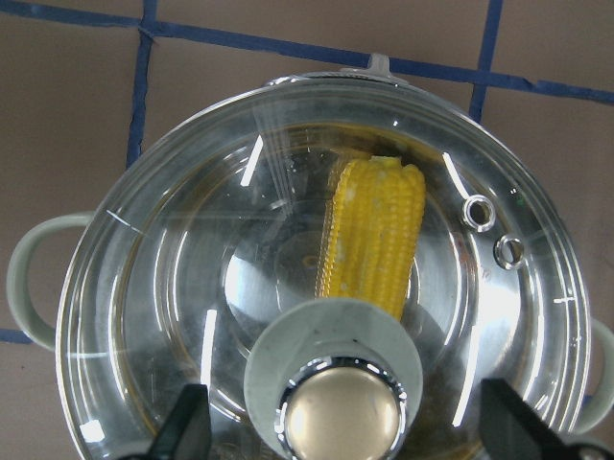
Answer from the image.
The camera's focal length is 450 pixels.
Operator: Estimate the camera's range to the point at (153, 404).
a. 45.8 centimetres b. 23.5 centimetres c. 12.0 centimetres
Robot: b
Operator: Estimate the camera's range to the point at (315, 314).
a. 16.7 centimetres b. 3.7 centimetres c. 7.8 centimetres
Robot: a
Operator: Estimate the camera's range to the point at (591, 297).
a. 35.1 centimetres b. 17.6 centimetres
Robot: a
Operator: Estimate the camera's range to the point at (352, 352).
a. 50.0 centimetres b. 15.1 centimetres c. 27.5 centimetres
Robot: b
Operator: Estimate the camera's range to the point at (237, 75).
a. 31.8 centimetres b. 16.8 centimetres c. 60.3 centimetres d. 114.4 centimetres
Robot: a
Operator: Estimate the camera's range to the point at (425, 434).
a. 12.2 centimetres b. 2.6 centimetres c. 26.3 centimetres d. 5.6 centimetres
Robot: c
